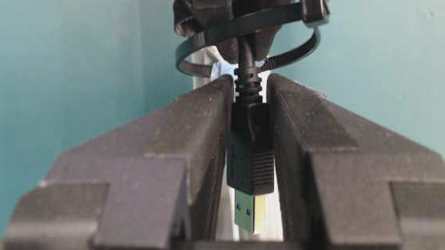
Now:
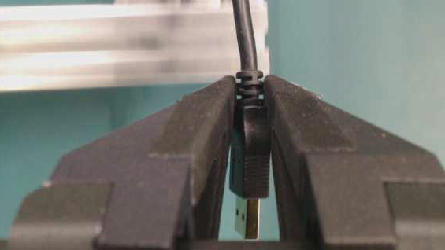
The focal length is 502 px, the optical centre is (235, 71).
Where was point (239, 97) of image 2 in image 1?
moved
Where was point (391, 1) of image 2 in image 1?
out of view
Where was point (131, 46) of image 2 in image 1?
out of view
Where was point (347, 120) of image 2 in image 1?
on the gripper
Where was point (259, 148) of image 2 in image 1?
moved
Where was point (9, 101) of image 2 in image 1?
out of view
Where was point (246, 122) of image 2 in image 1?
moved
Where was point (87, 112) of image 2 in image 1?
out of view
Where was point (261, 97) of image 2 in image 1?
moved
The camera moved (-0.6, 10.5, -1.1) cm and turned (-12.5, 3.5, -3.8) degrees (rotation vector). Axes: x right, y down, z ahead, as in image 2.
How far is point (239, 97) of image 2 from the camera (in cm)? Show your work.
In image 1: it moved, so can't triangulate
Depth ≈ 15.8 cm
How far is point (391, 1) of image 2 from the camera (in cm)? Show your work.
In image 1: out of view, so can't triangulate
Depth ≈ 23.5 cm
